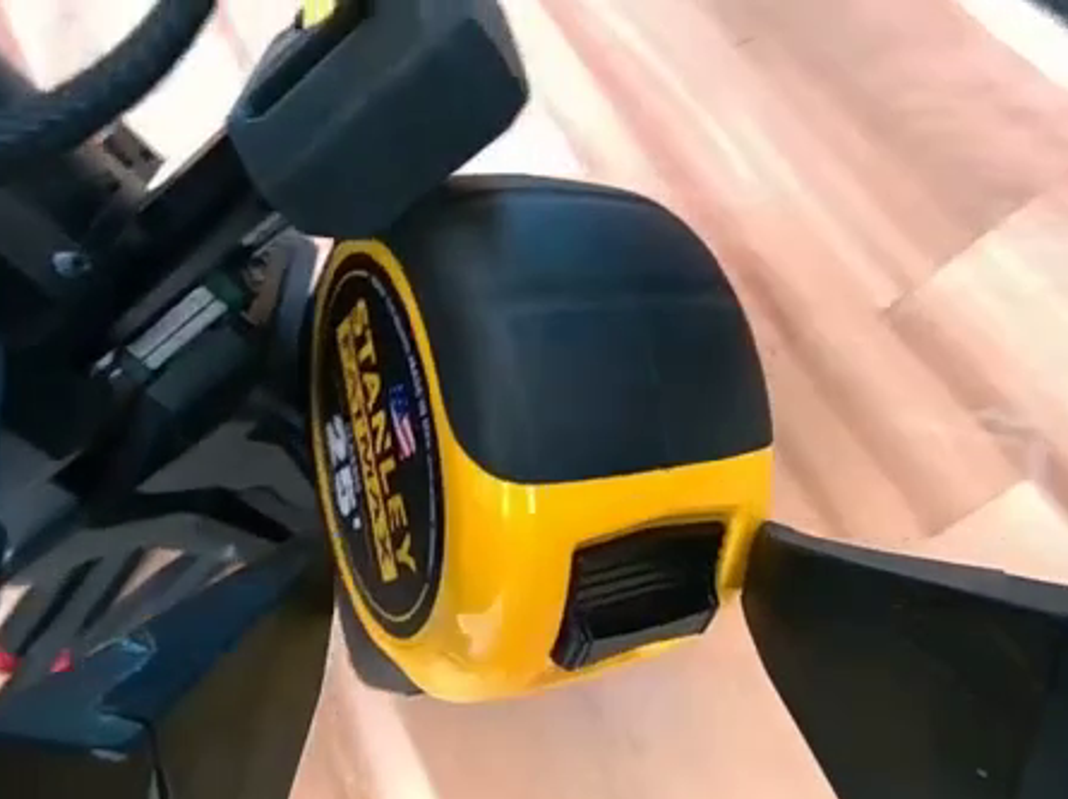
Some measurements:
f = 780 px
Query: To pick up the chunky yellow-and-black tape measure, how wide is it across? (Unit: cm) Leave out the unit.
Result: 6.7
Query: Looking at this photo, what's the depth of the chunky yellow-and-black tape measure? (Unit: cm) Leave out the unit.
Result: 8.9
